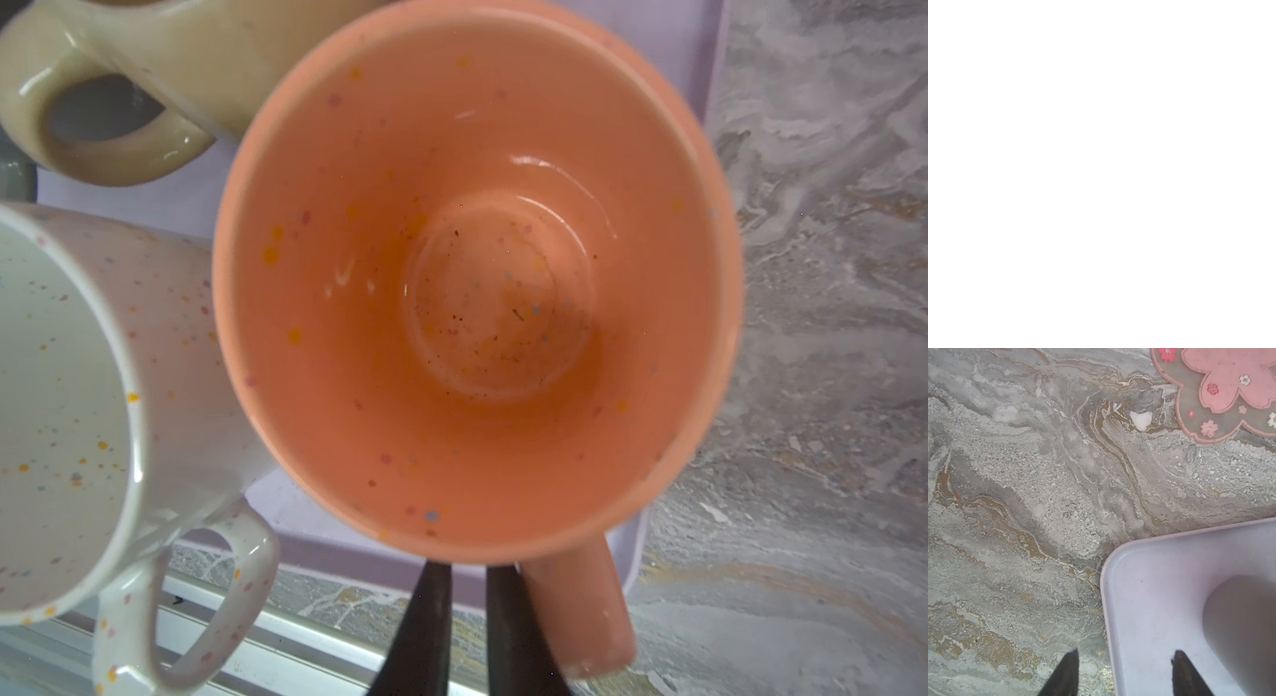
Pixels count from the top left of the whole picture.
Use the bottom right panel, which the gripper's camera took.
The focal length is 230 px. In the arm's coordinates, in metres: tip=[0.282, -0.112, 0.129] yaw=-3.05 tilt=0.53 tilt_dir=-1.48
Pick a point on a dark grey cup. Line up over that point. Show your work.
Dark grey cup: at (1263, 632)
Going straight down, the gripper lands at: (1122, 599)
Gap right in the image ≈ 0.077 m
Gap up in the image ≈ 0.001 m
Image right, in the arm's axes = (cos(yaw), sin(yaw)) = (cos(-3.05), sin(-3.05)) = (-0.996, -0.091)
Image up, in the arm's axes = (-sin(yaw), cos(yaw)) = (0.091, -0.996)
Move = gap right · image right + gap up · image up = 0.077 · (-0.996, -0.091) + 0.001 · (0.091, -0.996) = (-0.077, -0.008) m
Target = tip + move = (0.282, -0.112) + (-0.077, -0.008) = (0.205, -0.120) m
Distance to move = √((-0.077)² + (-0.008)²) = 0.077 m
Already lined up (within 0.02 m)? 0.077 ≥ 0.02, so no
